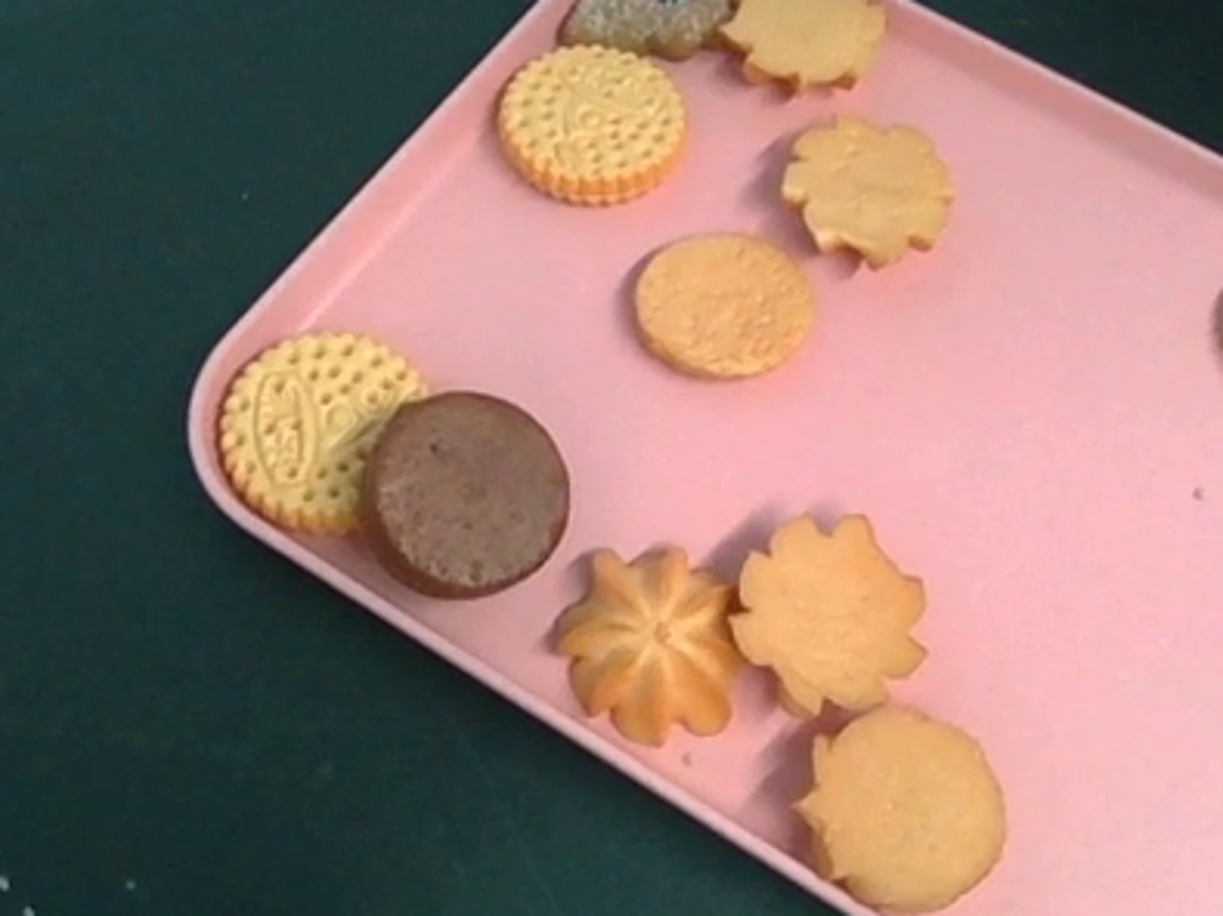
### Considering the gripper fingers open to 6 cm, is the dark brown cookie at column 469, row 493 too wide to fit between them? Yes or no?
No

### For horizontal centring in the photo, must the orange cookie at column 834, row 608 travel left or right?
left

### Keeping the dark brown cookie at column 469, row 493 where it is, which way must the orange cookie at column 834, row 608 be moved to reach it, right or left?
left

